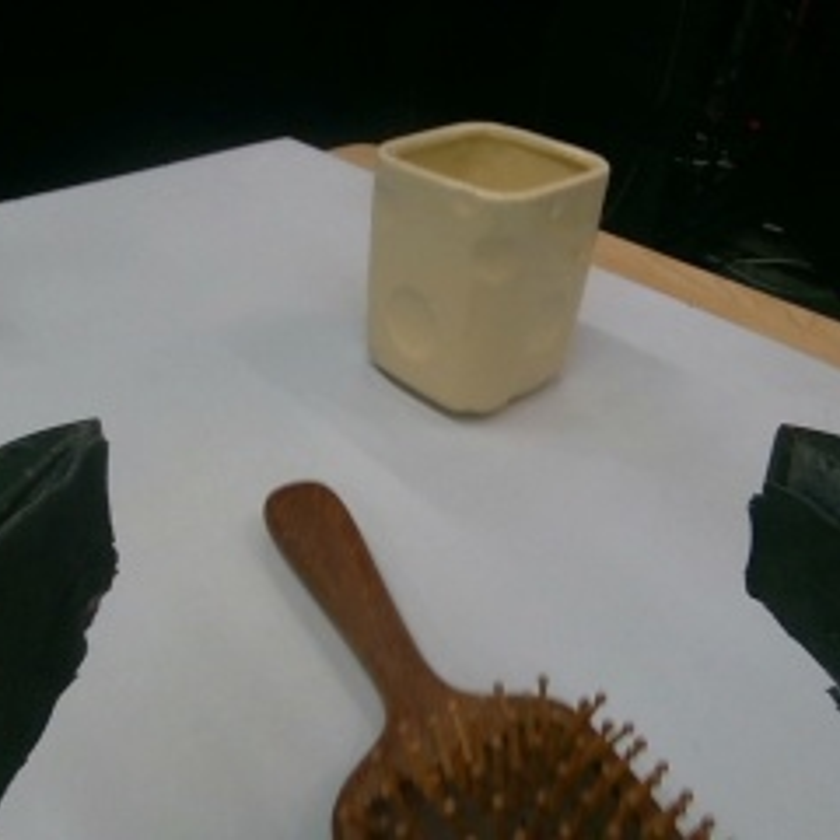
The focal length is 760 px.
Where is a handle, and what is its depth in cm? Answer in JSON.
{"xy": [309, 519], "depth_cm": 27.8}
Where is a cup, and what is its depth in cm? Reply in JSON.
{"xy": [481, 285], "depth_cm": 31.0}
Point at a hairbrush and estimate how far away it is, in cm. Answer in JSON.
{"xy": [491, 764], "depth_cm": 19.5}
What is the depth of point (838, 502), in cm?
7.8
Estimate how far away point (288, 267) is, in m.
0.477
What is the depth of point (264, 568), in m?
0.280
